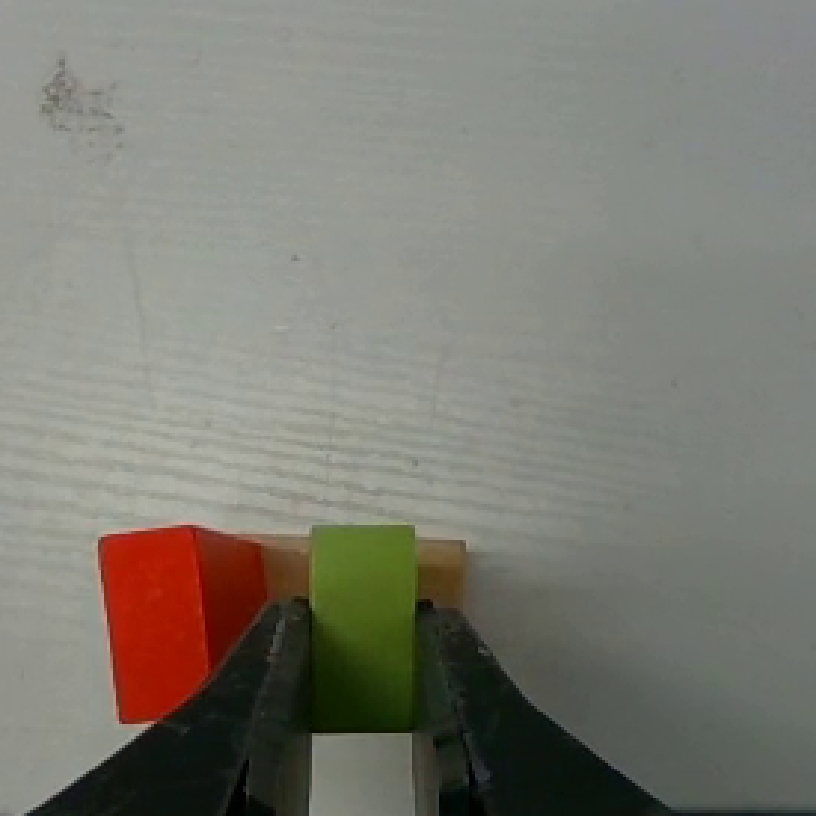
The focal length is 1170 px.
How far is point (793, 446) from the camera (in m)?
0.22
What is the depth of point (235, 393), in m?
0.23
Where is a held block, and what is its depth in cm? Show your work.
Pixel: (363, 603)
Edge pixels: (361, 525), (364, 730)
Span in the image = sqrt((364 - 361)^2 + (730 - 525)^2) = 205 px
True span: about 2.5 cm
Depth = focal length * true span / span in the image = 1170 * 2.5 / 205 = 14.3 cm
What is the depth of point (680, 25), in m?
0.23
